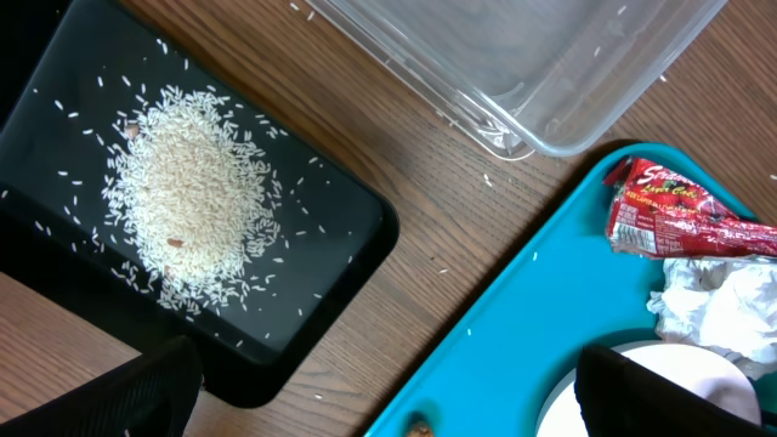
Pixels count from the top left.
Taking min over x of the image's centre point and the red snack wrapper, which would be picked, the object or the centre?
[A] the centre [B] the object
[A] the centre
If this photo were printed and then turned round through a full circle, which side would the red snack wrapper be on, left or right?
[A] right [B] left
[A] right
